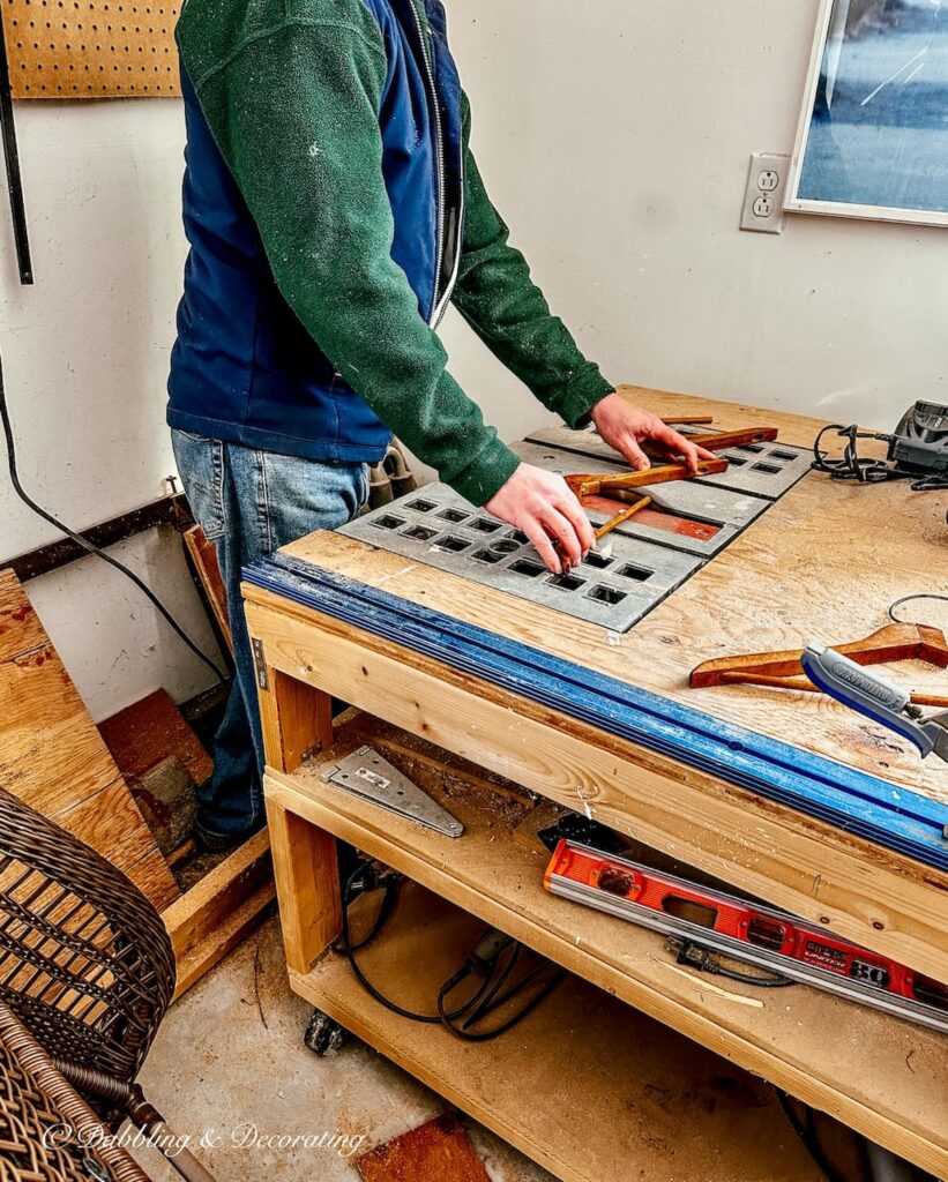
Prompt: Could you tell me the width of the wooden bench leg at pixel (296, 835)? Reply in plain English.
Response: 0.09 m, roughly.

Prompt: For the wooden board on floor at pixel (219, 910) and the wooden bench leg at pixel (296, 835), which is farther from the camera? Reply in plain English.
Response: Probably the wooden board on floor.

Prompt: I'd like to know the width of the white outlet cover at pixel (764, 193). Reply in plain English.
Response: 0.06 m

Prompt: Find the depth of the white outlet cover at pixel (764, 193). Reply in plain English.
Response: Close to 1.94 m.

